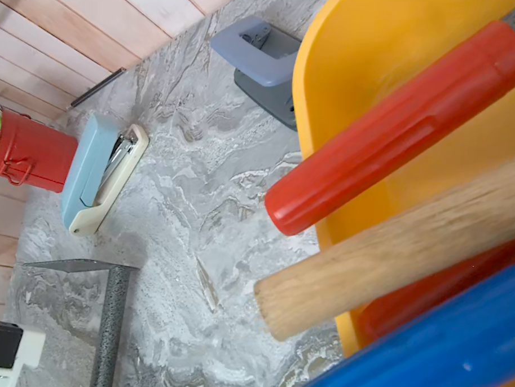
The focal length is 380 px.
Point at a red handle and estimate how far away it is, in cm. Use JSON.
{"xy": [396, 126], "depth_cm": 15.0}
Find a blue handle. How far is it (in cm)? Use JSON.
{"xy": [449, 362], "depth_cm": 11.8}
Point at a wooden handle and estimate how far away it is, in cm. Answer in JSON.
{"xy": [508, 204], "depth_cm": 12.2}
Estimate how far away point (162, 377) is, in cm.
35.5
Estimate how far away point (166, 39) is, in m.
0.524
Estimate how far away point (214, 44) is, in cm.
32.2
